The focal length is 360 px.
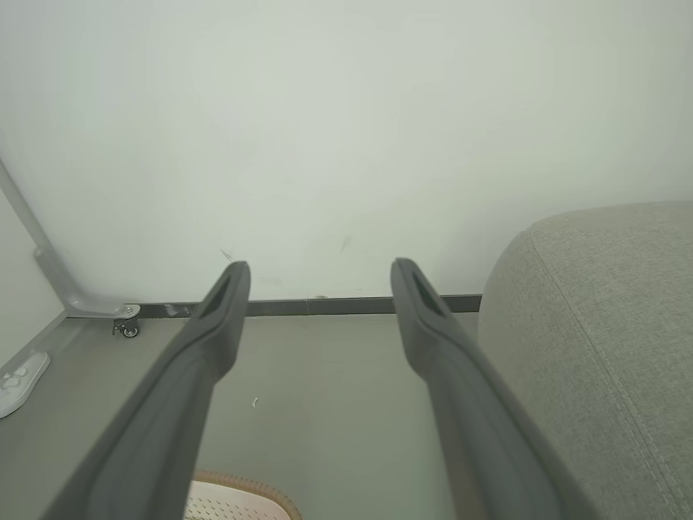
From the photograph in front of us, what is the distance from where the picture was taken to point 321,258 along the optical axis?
749mm

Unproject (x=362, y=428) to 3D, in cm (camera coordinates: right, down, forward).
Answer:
(2.6, 27.8, 59.6)

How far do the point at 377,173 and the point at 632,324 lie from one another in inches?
17.00

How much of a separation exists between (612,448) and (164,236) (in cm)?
77.6

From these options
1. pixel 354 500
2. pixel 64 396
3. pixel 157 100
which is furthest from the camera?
pixel 64 396

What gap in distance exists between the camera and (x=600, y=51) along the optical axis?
1.674 feet

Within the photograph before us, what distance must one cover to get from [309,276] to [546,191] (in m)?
0.463

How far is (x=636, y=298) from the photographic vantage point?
29.9 cm

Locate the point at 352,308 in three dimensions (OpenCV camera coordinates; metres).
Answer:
(0.013, 0.108, 0.817)

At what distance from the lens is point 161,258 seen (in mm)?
778

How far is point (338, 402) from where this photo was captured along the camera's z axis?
0.639 meters

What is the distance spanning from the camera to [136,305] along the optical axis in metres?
0.826

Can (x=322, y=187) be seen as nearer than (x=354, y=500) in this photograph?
No

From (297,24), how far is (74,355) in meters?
0.881

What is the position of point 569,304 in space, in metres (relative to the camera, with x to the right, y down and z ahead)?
(0.192, 0.038, 0.333)

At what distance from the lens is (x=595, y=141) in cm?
58.2

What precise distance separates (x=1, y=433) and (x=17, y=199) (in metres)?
0.500

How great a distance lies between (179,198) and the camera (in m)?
0.687

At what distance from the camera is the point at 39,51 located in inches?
21.25

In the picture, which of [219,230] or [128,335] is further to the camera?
[128,335]

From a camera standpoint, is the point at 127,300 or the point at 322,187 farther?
the point at 127,300

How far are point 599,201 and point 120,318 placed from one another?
1.011 m

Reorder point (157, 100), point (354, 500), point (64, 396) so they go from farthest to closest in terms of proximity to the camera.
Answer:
point (64, 396) → point (157, 100) → point (354, 500)
